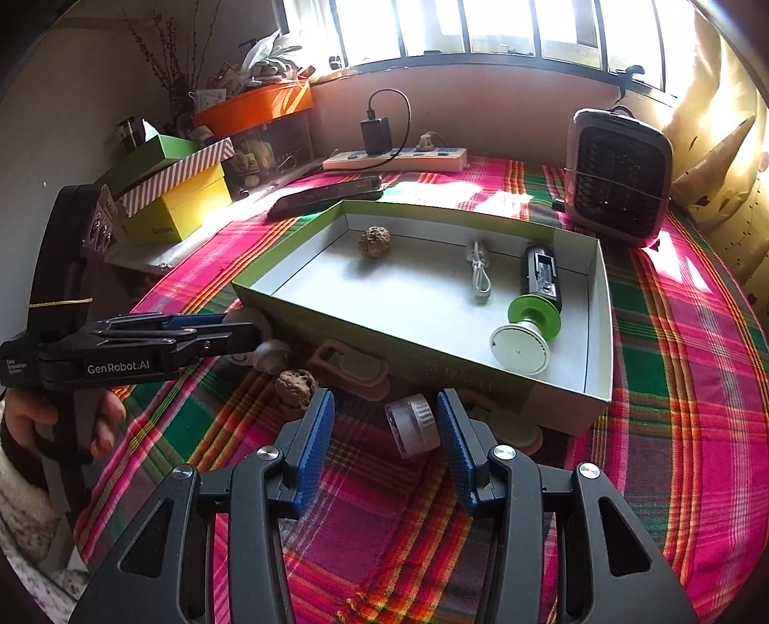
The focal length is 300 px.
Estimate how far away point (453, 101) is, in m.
0.46
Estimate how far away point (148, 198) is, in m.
0.32
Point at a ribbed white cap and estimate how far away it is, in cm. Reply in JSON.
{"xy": [414, 425], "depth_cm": 11.9}
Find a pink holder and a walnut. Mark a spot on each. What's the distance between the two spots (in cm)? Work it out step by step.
Pink holder: pixel (351, 367), depth ≈ 14.8 cm
Walnut: pixel (374, 243), depth ≈ 23.5 cm
Gap in the image plane ≈ 8.8 cm
Depth gap = 23.5 - 14.8 = 8.7 cm
Total distance = sqrt(gap in the image plane^2 + depth gap^2) = sqrt(8.8^2 + 8.7^2) = 12.4 cm
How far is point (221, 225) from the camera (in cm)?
41.5
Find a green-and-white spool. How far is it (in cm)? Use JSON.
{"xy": [527, 334], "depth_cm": 13.6}
